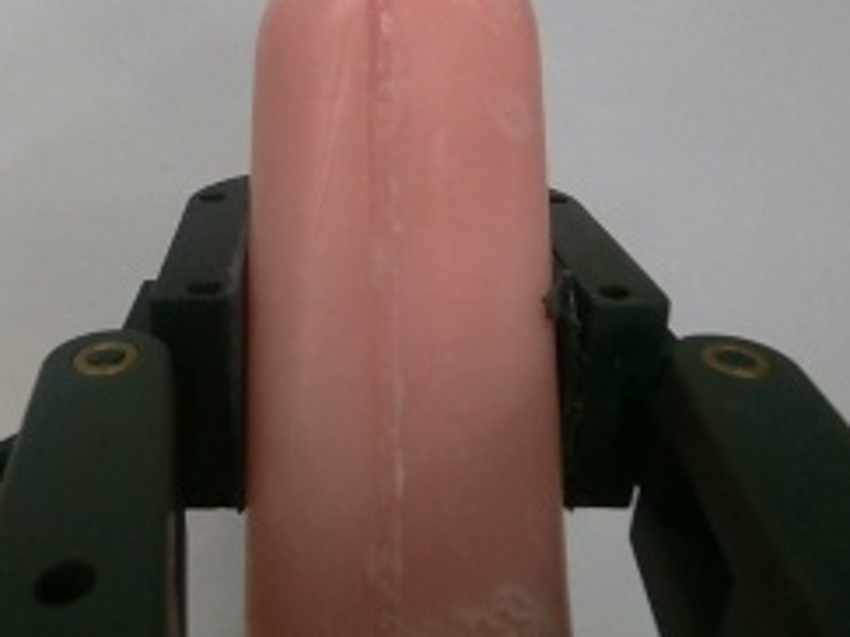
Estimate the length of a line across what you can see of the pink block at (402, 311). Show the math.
Physical size ≈ 3.2 cm
Opposite edges: (250, 311), (540, 311)
Size in pixels = 540 − 250 = 290 px
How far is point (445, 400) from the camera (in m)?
0.076
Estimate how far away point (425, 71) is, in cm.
8.2
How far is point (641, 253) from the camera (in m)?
0.192
